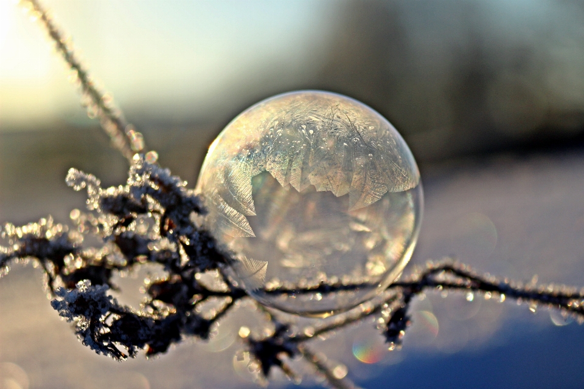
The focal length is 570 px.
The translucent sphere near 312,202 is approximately 39 mm in width.
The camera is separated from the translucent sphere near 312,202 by 98 mm.
